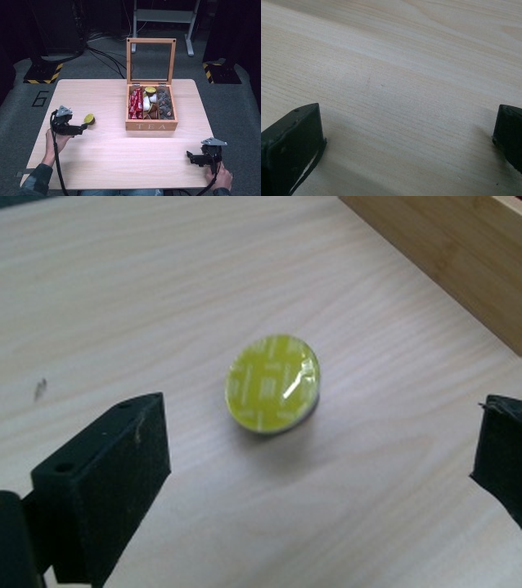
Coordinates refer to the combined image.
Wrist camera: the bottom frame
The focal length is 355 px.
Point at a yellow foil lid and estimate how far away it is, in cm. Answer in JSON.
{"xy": [271, 386], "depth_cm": 17.7}
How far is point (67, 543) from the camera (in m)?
0.062
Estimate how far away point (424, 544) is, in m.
0.173
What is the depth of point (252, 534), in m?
0.173
